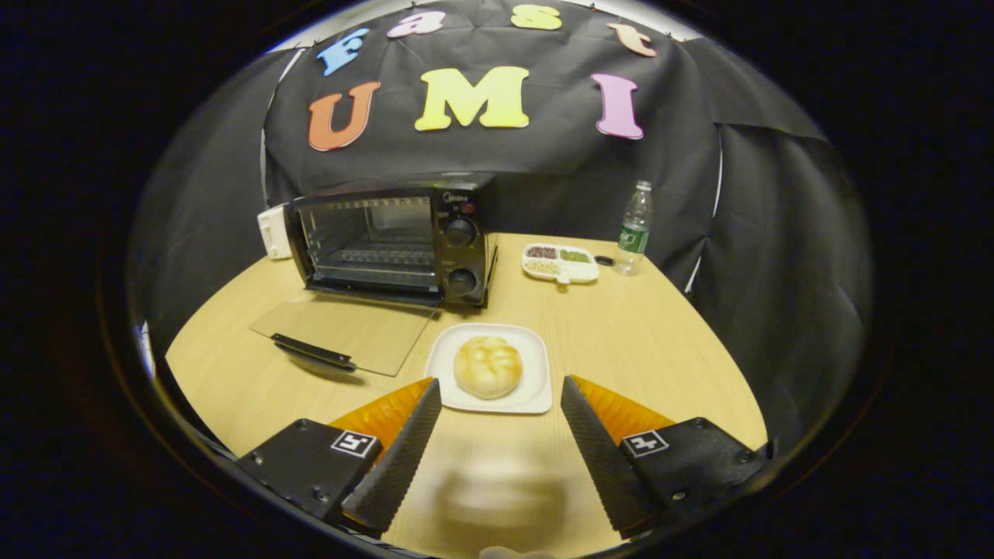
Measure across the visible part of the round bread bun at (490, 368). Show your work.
Physical size: about 7.5 cm
Opposite edges: (453, 368), (523, 368)
Size in pixels = 523 - 453 = 70 px
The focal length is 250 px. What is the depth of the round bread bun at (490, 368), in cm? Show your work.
Distance = focal length * physical size / size in pixels = 250 * 7.5 / 70 = 26.8 cm
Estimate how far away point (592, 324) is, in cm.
36.6
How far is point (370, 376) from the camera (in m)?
0.262
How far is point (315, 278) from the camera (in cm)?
37.3
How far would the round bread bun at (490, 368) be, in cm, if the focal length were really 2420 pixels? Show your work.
Distance = focal length * physical size / size in pixels = 2420 * 7.5 / 70 = 259.3 cm
